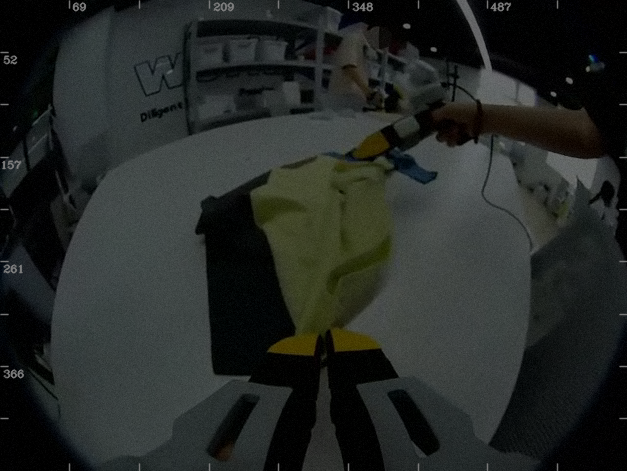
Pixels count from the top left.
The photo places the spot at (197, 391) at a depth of 10.1 cm.
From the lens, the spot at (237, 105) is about 216.8 cm away.
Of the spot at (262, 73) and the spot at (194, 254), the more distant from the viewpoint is the spot at (262, 73).
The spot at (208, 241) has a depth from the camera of 22.2 cm.
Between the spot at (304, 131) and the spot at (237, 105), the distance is 221.7 cm.
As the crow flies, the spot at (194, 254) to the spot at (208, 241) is 2.3 cm.
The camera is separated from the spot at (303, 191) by 27.5 cm.
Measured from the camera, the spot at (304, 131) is 67.3 cm away.
